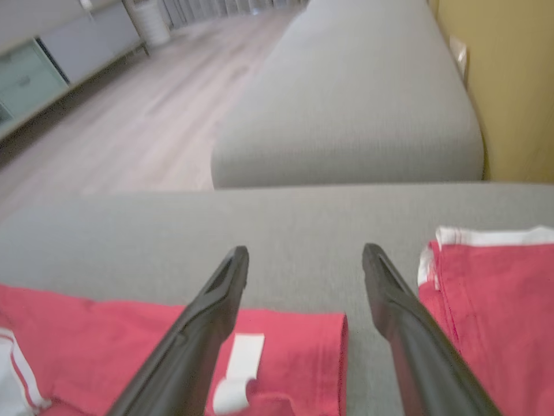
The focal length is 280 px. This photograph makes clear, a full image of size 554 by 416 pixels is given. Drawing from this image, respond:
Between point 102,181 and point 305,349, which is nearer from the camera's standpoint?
point 305,349

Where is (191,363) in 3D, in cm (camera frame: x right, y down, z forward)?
(-2.0, 3.6, 6.5)

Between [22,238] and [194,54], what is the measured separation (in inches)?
97.80

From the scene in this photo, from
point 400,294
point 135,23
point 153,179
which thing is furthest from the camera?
point 135,23

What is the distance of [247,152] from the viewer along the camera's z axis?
23.74 inches

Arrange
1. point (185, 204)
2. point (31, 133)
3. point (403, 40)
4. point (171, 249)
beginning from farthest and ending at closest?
point (31, 133) → point (403, 40) → point (185, 204) → point (171, 249)

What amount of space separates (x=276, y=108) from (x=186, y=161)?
0.782 meters

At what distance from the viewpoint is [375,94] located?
23.25 inches

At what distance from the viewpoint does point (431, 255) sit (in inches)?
9.97

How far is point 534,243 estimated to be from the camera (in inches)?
8.40

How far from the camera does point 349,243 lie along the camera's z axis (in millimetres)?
318

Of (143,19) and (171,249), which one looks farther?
(143,19)

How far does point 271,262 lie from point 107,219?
12.44 inches

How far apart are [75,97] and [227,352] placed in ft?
9.774

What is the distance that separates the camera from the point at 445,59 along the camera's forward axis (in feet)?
2.166

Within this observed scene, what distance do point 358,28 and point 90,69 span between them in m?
2.250

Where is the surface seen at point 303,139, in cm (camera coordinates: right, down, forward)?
(5.2, -13.3, 56.7)

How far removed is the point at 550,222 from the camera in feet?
0.935

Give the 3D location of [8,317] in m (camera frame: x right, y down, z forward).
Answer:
(-0.298, 0.122, 0.319)

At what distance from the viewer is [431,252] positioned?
0.826ft

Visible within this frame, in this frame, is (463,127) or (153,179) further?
(153,179)

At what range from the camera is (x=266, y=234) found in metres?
0.360

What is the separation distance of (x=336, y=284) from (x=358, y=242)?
0.061m
